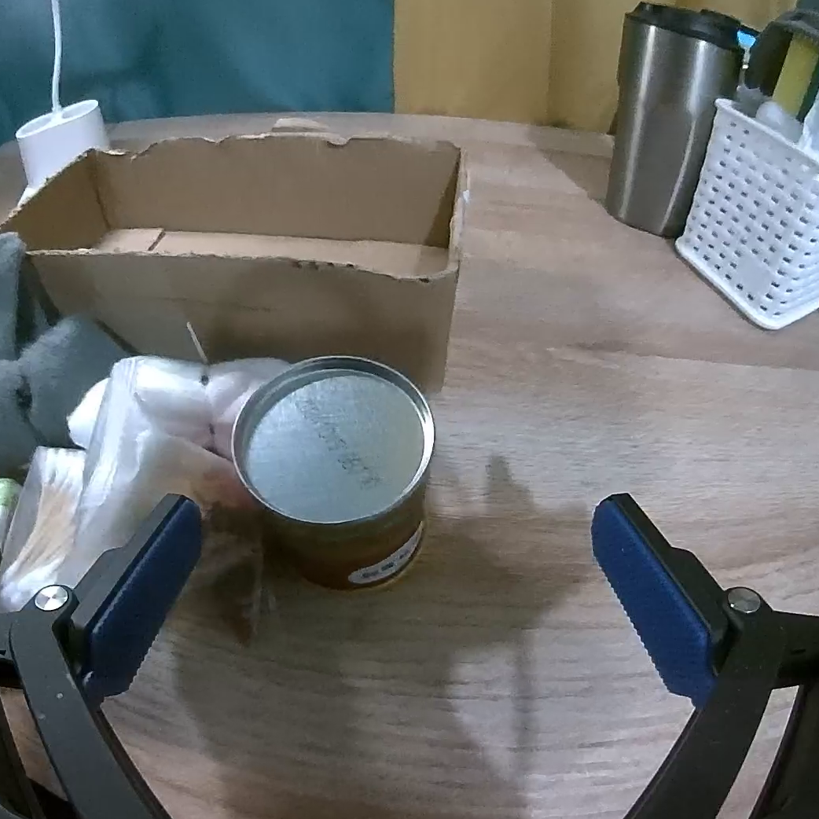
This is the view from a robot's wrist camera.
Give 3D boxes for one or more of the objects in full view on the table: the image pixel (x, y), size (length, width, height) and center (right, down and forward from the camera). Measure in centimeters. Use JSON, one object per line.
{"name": "metal tin can", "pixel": [337, 450], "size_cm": [5.5, 5.3, 5.8], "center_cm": [-2.1, 2.6, 15.1]}

